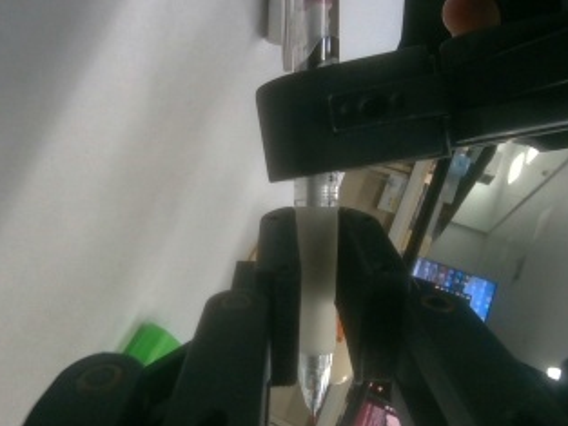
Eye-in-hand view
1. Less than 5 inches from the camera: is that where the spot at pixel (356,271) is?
yes
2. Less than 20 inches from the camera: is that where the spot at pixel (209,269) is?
yes
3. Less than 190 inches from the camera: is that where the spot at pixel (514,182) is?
yes
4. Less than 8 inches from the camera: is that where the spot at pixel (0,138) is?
yes
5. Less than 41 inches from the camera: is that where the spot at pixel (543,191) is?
no
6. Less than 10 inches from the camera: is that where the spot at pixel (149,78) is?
yes
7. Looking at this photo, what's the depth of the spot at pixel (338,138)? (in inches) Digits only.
2.8
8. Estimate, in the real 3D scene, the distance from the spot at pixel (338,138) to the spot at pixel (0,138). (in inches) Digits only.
3.5
